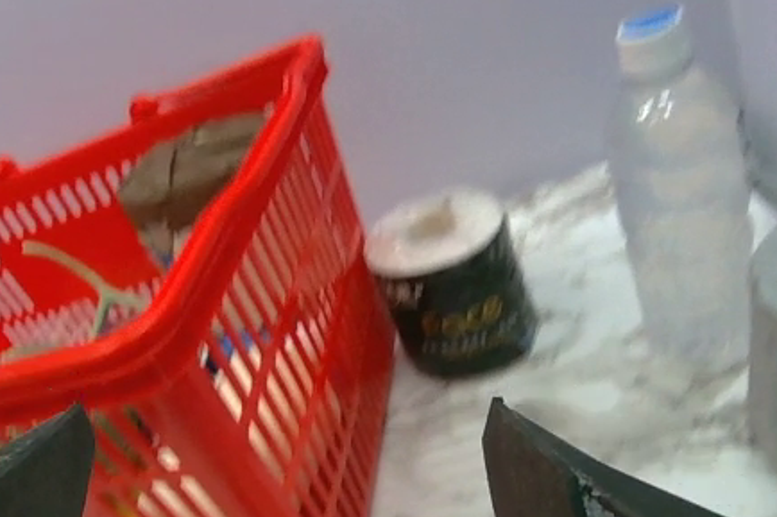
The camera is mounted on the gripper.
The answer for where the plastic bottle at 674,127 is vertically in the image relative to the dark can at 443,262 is up.
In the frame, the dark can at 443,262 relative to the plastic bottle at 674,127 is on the left.
